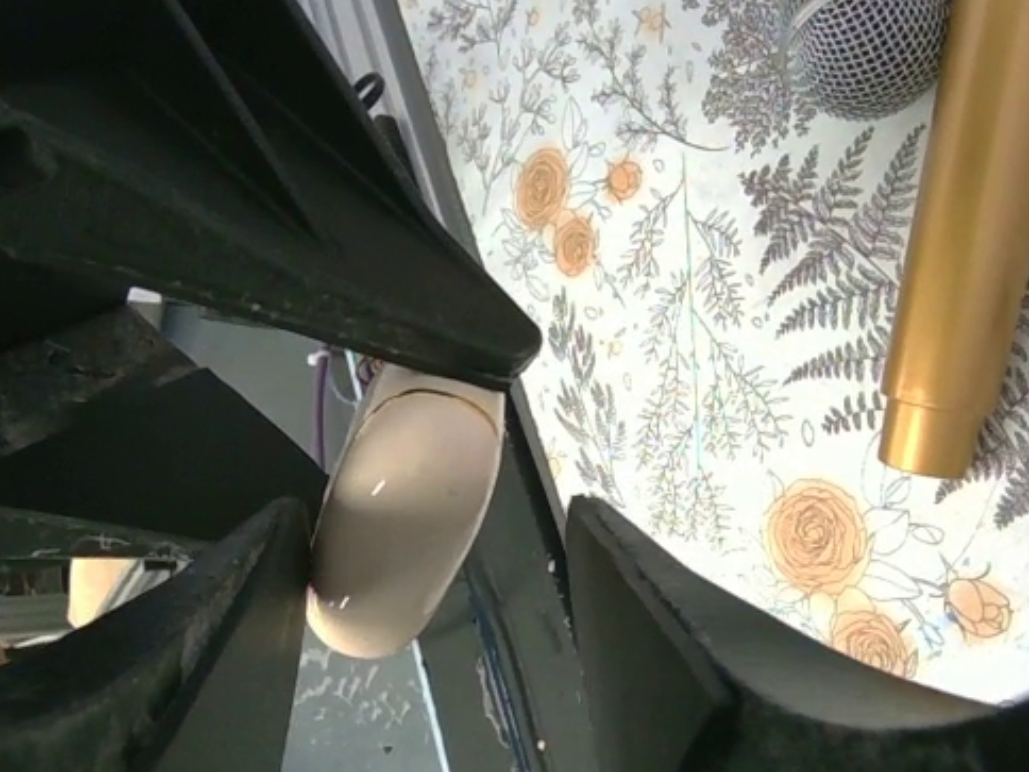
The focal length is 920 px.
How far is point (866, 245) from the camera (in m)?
0.307
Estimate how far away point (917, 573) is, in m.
0.288
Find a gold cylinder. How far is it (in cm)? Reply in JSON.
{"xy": [976, 277], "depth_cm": 25.2}
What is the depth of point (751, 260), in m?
0.346
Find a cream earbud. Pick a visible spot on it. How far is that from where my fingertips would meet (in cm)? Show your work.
Where the fingertips would meet: pixel (439, 513), depth ≈ 14.9 cm
Cream earbud: pixel (413, 479), depth ≈ 13.2 cm
Ahead = object depth - fingertip depth = 13.2 - 14.9 = -1.7 cm
Right of the fingertips ≈ -0.4 cm
Down from the fingertips ≈ -0.7 cm
Distance = √(ahead² + right² + down²) = √((-1.7)² + (-0.4)² + (-0.7)²) = 1.9 cm
